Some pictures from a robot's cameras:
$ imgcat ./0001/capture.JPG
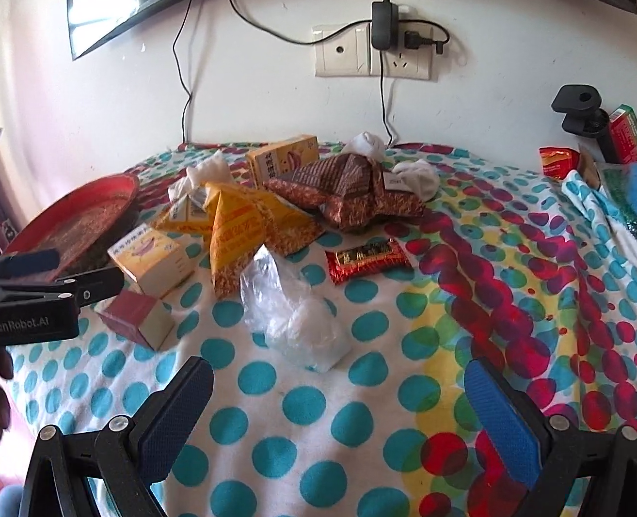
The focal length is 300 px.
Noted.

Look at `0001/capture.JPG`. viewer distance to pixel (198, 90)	0.461 m
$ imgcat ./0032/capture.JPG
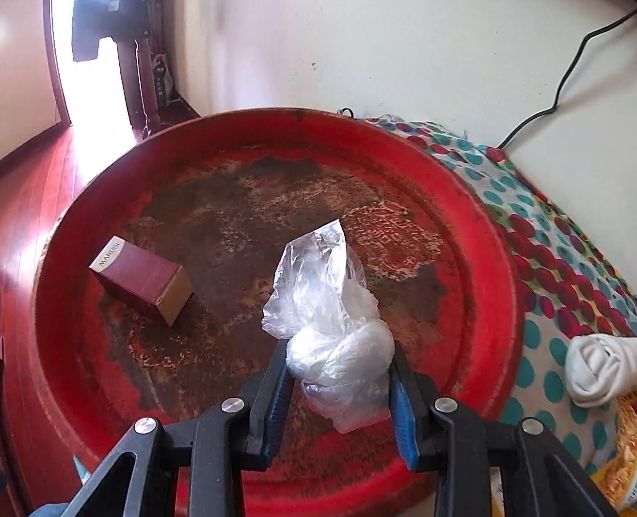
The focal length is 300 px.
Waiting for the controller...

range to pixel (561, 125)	0.241 m
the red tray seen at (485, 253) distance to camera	0.188 m
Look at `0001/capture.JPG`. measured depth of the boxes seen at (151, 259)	0.218 m
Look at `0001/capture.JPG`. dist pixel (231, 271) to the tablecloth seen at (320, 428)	0.124 m
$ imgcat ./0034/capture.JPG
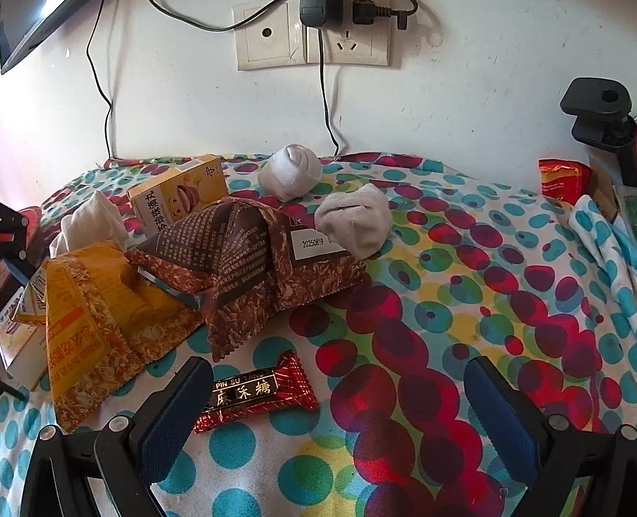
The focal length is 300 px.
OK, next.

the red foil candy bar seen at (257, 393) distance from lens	0.120 m
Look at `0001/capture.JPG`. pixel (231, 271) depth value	0.209 m
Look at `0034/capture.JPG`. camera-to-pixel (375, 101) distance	0.284 m
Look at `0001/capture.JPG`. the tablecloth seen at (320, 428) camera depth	0.136 m
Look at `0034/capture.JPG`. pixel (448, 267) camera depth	0.195 m
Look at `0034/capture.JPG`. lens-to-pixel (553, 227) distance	0.204 m
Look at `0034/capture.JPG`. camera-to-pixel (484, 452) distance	0.101 m
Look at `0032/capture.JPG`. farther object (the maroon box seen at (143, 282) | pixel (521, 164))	pixel (521, 164)
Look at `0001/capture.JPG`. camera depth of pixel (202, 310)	0.199 m
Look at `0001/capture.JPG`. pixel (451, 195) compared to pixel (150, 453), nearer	pixel (150, 453)
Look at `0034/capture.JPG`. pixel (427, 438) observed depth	0.112 m
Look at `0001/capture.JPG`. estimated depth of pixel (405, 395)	0.145 m
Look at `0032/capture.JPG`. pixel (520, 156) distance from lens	0.310 m
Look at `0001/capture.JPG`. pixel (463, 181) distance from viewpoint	0.333 m
